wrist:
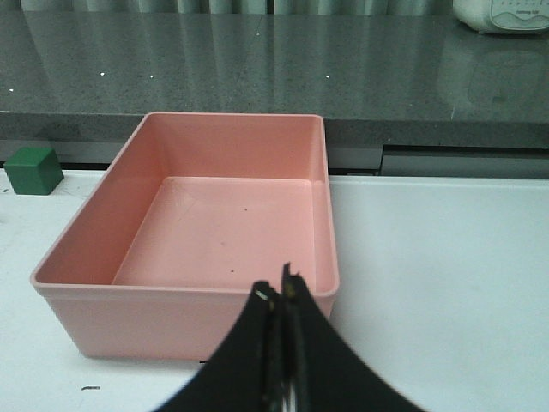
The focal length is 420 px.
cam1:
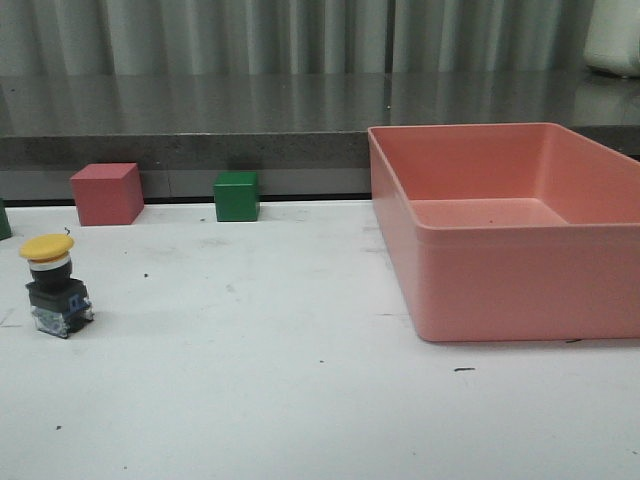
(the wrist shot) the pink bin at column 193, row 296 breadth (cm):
23.8
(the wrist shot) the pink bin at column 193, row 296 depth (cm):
32.1
